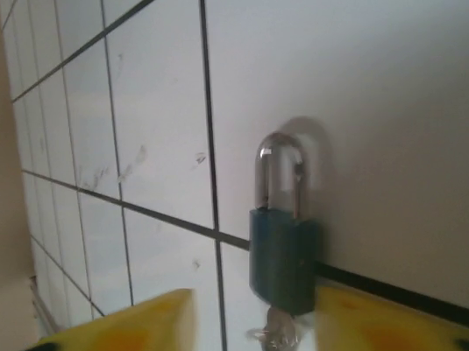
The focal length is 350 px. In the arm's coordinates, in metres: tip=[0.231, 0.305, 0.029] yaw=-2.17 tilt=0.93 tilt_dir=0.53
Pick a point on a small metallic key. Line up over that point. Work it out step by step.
Small metallic key: at (273, 345)
Where the gripper would land: (272, 299)
Offset right in the image ≈ -0.010 m
Offset up in the image ≈ -0.021 m
Image right, in the arm's axes = (cos(yaw), sin(yaw)) = (cos(-2.17), sin(-2.17)) = (-0.564, -0.826)
Image up, in the arm's axes = (-sin(yaw), cos(yaw)) = (0.826, -0.564)
Move = offset right × image right + offset up × image up = -0.010 × (-0.564, -0.826) + (-0.021) × (0.826, -0.564) = (-0.012, 0.020) m
Target = tip + move = (0.231, 0.305) + (-0.012, 0.020) = (0.219, 0.325) m
Distance to move = √((-0.012)² + 0.020²) = 0.023 m
Already lined up (within 0.02 m)? 0.023 ≥ 0.02, so no
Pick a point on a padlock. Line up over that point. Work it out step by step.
Padlock: at (285, 254)
Where the gripper would land: (272, 299)
Offset right in the image ≈ 0.004 m
Offset up in the image ≈ 0.014 m
Image right, in the arm's axes = (cos(yaw), sin(yaw)) = (cos(-2.17), sin(-2.17)) = (-0.564, -0.826)
Image up, in the arm's axes = (-sin(yaw), cos(yaw)) = (0.826, -0.564)
Move = offset right × image right + offset up × image up = 0.004 × (-0.564, -0.826) + 0.014 × (0.826, -0.564) = (0.009, -0.011) m
Target = tip + move = (0.231, 0.305) + (0.009, -0.011) = (0.240, 0.294) m
Distance to move = √(0.009² + (-0.011)²) = 0.014 m
Already lined up (within 0.02 m)? 0.014 < 0.02, so yes
